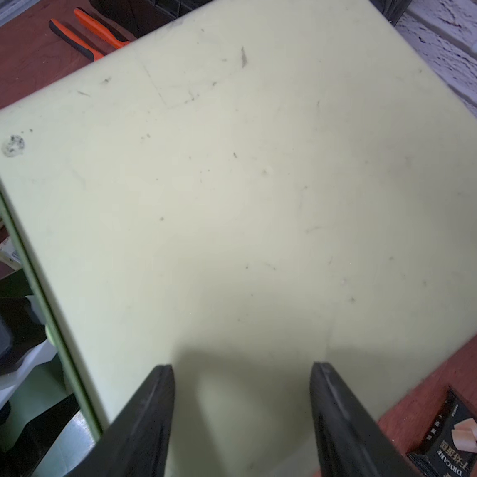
The side offset from the fingertips to the black packet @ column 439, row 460 works out to one hundred ninety-two millimetres right.
In my own camera frame, to point at the black packet I have to go down.
